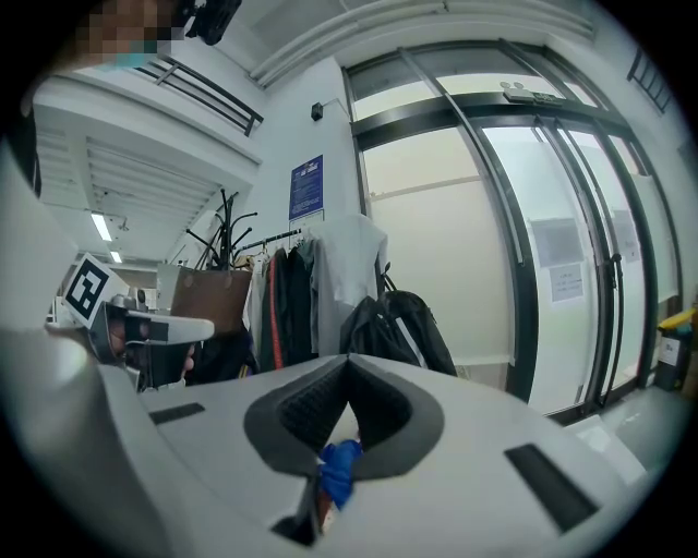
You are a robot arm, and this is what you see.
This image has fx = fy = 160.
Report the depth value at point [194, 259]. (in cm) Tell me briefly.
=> It's 62.3 centimeters away.
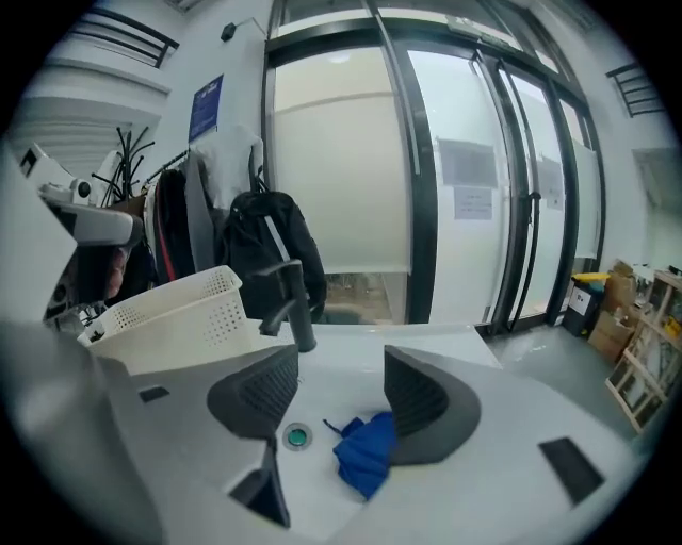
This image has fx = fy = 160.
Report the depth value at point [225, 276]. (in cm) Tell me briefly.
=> It's 39.4 centimeters away.
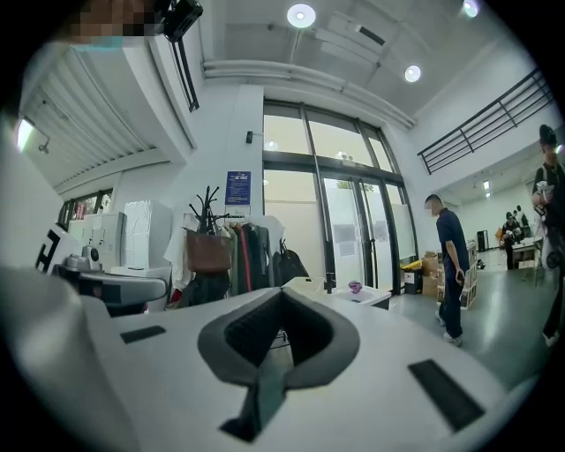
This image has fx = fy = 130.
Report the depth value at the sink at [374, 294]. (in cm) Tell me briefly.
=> It's 82.0 centimeters away.
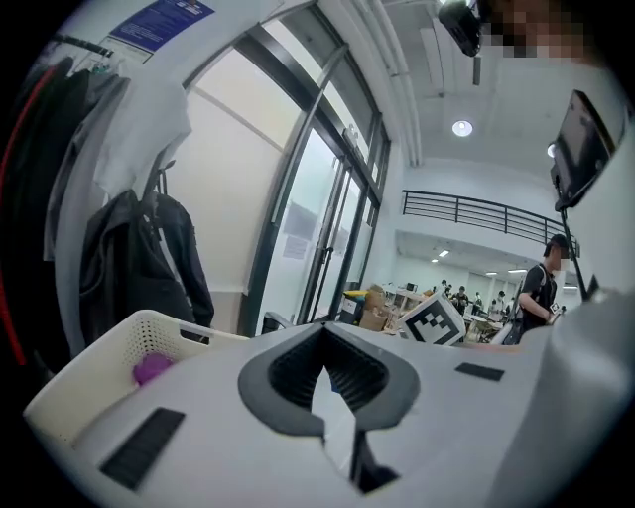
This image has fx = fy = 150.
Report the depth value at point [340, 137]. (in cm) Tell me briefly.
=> It's 154.6 centimeters away.
